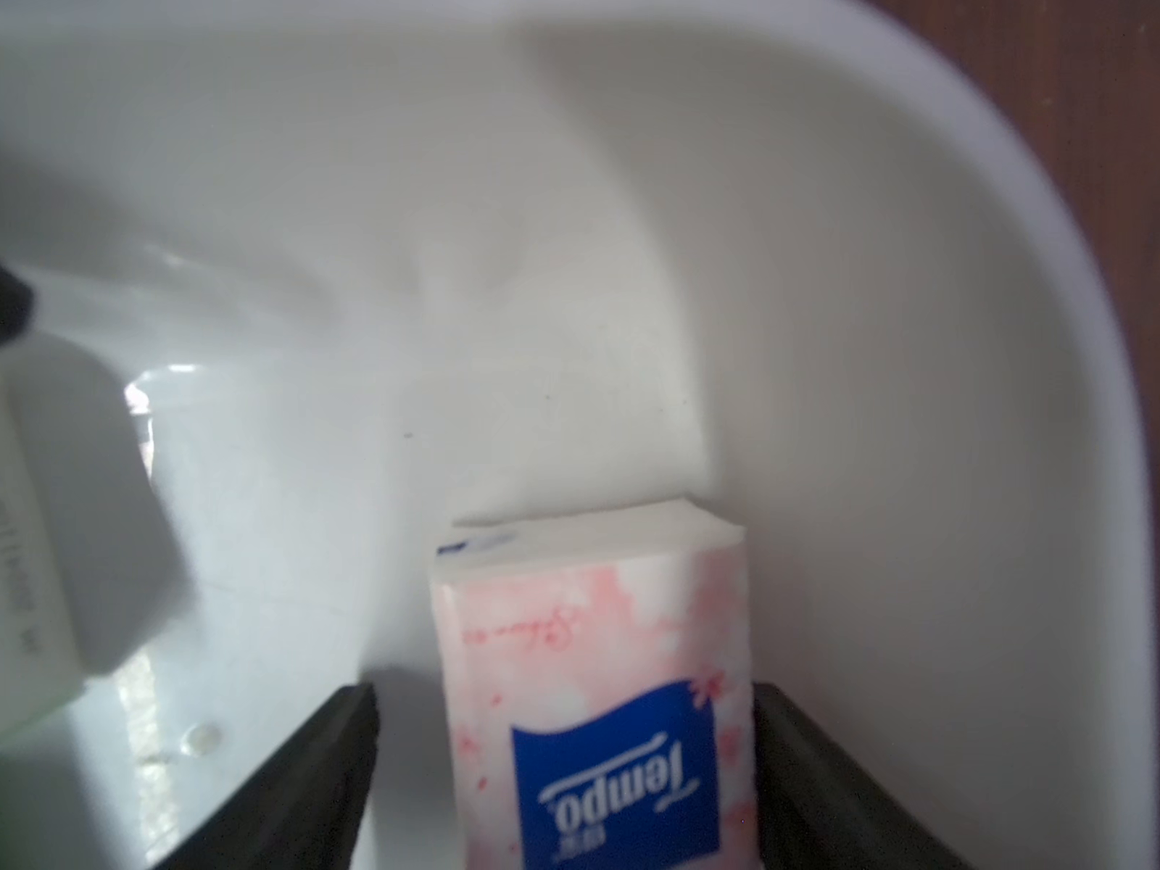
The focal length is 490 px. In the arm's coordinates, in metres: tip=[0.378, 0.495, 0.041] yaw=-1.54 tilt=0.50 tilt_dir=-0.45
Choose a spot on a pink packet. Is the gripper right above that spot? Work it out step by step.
Pink packet: pixel (589, 611)
Spot straight below the gripper: (559, 719)
Offset right in the picture ≈ -0.001 m
Offset up in the picture ≈ 0.026 m
Picture right, in the arm's axes = (cos(yaw), sin(yaw)) = (cos(-1.54), sin(-1.54)) = (0.031, -1.000)
Picture up, in the arm's axes = (-sin(yaw), cos(yaw)) = (1.000, 0.031)
Move = offset right × picture right + offset up × picture up = -0.001 × (0.031, -1.000) + 0.026 × (1.000, 0.031) = (0.026, 0.002) m
Target = tip + move = (0.378, 0.495) + (0.026, 0.002) = (0.404, 0.497) m
Distance to move = √(0.026² + 0.002²) = 0.026 m
Lined up (within 0.02 m)? 0.026 ≥ 0.02, so no
